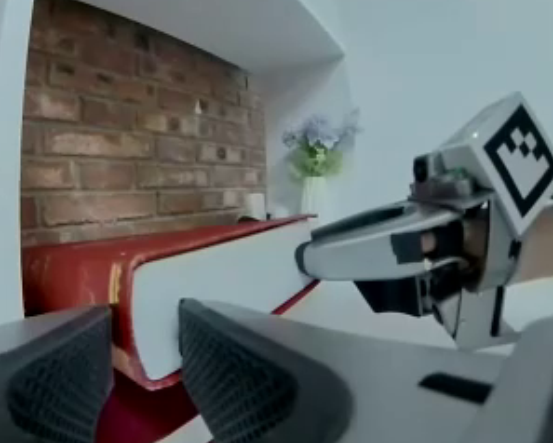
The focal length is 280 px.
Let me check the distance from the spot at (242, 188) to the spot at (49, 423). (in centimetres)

About 77.7 cm.

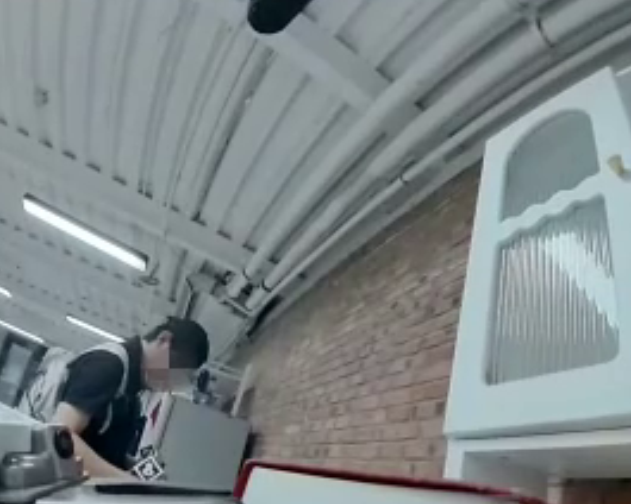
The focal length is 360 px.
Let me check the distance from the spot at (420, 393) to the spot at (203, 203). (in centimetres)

About 245.7 cm.

